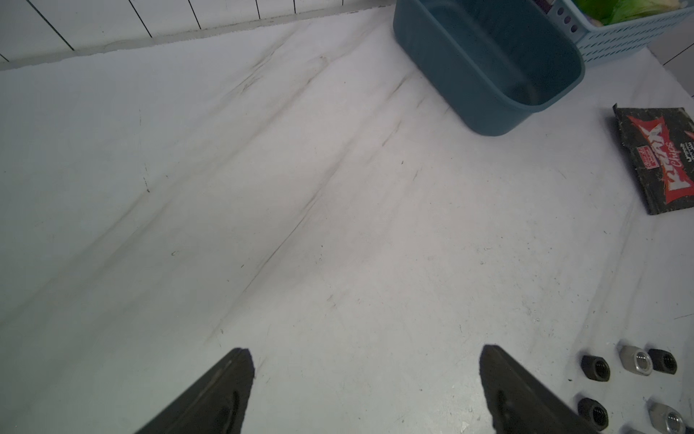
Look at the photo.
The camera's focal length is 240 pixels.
depth from camera for pixel x=200, y=92
Use mm. No need to be exact.
Answer:
about 269 millimeters
the depth at pixel x=201, y=130 (mm)? No need to be exact.
Answer:
about 255 millimeters
farther from camera: pixel x=513, y=290 or the dark teal storage box at x=488, y=63?
Answer:
the dark teal storage box at x=488, y=63
How far from the camera would you say pixel x=356, y=292 is (mm)? No need to be exact.
Answer:
about 233 millimeters
